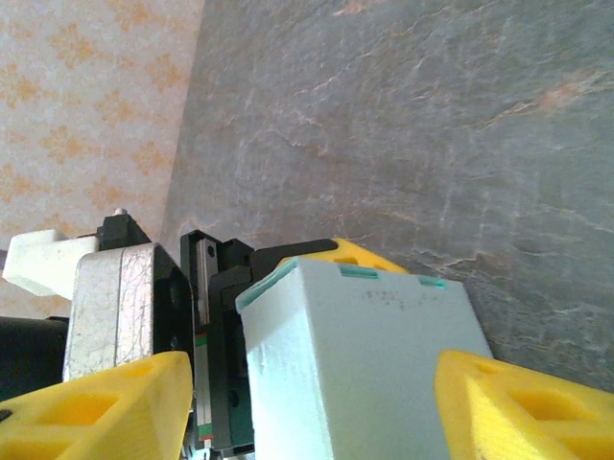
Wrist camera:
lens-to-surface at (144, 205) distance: 65.7 cm
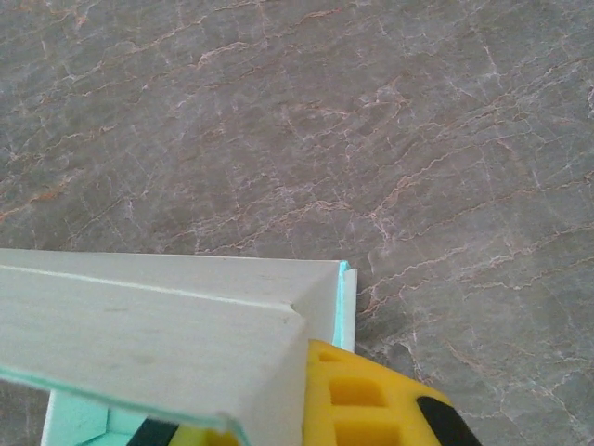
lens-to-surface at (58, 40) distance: 32.1 cm
